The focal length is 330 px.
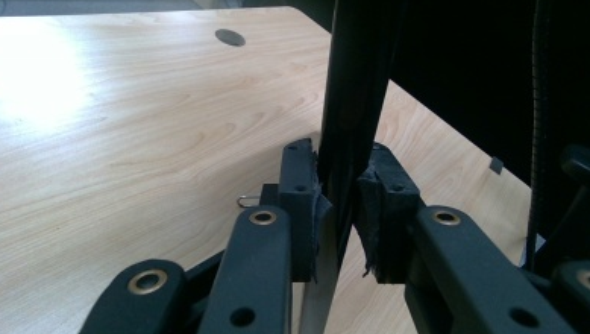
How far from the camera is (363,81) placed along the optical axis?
7.8 centimetres

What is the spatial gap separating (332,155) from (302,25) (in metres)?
0.63

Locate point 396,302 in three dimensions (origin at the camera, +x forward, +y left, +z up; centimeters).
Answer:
(30.3, -9.4, -12.5)

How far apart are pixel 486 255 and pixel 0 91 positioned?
0.40 metres

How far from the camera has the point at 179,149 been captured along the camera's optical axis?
33.0 cm

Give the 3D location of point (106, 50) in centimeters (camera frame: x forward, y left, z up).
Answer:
(39.0, 22.5, 13.9)

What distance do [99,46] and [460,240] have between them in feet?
1.48

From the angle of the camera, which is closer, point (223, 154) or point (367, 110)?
point (367, 110)

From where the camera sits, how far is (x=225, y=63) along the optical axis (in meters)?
0.46

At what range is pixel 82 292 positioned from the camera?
21.9 cm

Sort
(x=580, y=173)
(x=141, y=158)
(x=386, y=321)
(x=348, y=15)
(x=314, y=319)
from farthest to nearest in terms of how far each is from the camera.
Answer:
1. (x=580, y=173)
2. (x=141, y=158)
3. (x=386, y=321)
4. (x=314, y=319)
5. (x=348, y=15)

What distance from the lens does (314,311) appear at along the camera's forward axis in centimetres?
12.9

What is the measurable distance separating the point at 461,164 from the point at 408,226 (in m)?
0.49

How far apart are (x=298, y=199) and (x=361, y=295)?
9.80 inches

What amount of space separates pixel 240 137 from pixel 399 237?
308mm

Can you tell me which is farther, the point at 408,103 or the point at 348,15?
the point at 408,103

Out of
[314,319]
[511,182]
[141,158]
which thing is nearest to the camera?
[314,319]

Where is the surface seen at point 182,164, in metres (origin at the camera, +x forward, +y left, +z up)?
(0.319, 0.109, 0.002)

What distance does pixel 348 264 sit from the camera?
312mm

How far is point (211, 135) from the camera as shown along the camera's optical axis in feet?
1.18

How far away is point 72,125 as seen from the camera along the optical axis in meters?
0.30

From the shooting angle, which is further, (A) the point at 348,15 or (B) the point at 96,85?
(B) the point at 96,85

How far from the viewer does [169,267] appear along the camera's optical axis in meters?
0.06
